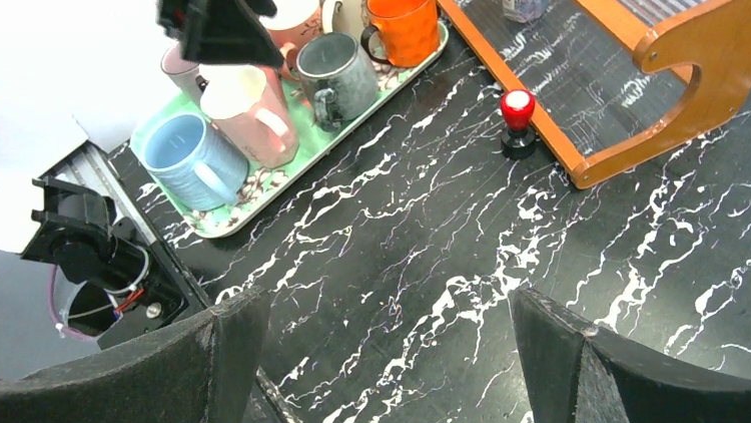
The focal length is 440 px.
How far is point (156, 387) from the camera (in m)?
0.083
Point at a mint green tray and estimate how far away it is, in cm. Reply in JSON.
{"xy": [218, 223], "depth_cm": 56.0}
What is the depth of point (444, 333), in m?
0.429
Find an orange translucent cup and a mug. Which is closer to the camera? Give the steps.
Orange translucent cup: at (404, 42), depth ≈ 56.9 cm
Mug: at (194, 162), depth ≈ 50.6 cm
Compare the depths: 50.6 < 56.9
Closer: mug
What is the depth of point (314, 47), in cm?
54.4
